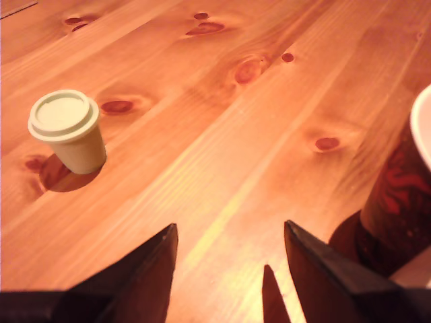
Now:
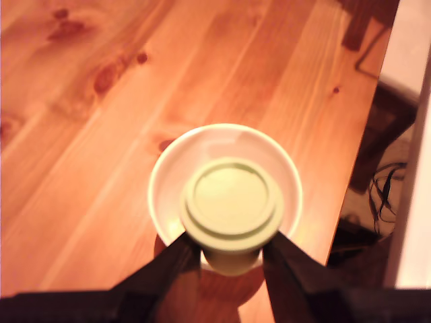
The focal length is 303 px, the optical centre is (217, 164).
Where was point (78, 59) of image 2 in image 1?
[218, 52]
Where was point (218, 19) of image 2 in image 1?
[371, 32]
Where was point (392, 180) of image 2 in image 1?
out of view
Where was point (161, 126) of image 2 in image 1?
[316, 123]
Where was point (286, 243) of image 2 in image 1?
on the gripper
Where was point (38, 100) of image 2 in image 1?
[174, 83]
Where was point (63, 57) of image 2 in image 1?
[202, 50]
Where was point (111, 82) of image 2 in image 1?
[254, 75]
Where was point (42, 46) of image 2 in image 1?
[181, 39]
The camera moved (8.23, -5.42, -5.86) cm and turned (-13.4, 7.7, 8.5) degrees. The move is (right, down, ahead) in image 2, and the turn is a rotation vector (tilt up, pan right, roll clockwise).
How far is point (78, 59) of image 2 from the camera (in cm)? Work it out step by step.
In image 1: (218, 52)
Lens distortion: small
Without the rotation = (218, 52) rotated by (13.4, -7.7, -8.5) degrees = (150, -35)
Shift in y = -35 − 59 = -94 px
Pixels from centre = -35 − 164 = -199 px
Depth = (focal length × move down − pixels from centre × move ahead) ÷ shift = (303 × (-5.42) − (-199) × (-5.86)) ÷ (-94) = (-1642.26 − 1166.14) ÷ (-94) = -2808.4 ÷ (-94) = 29.9 cm
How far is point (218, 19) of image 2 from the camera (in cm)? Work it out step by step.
In image 1: (371, 32)
Lens distortion: small
Without the rotation = (371, 32) rotated by (13.4, -7.7, -8.5) degrees = (313, -74)
Shift in x = 313 − 218 = 95 px
Pixels from centre = 313 − 217 = 96 px
Depth = (focal length × move right − pixels from centre × move ahead) ÷ shift = (303 × 8.23 − 96 × (-5.86)) ÷ 95 = (2493.69 − (-562.56)) ÷ 95 = 3056.25 ÷ 95 = 32.2 cm
